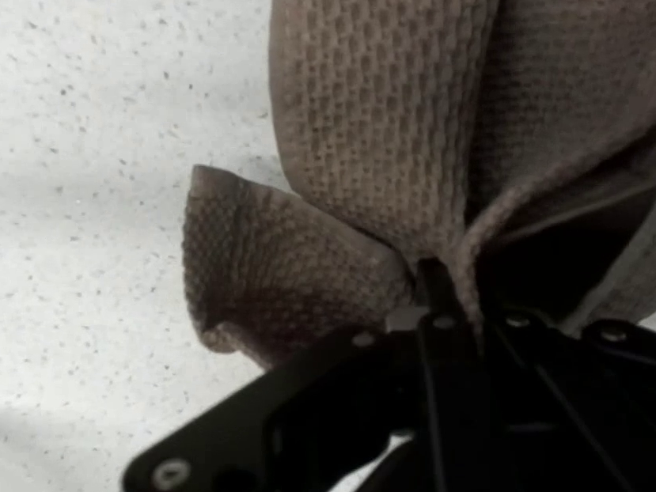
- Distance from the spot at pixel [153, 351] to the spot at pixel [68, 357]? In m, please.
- about 0.040 meters
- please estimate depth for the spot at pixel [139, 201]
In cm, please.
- about 23.1 centimeters
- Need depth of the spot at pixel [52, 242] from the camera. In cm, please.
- about 24.1 centimeters
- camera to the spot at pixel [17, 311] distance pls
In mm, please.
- about 259 millimeters
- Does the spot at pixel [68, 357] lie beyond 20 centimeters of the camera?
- yes
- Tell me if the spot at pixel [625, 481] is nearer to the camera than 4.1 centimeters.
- no
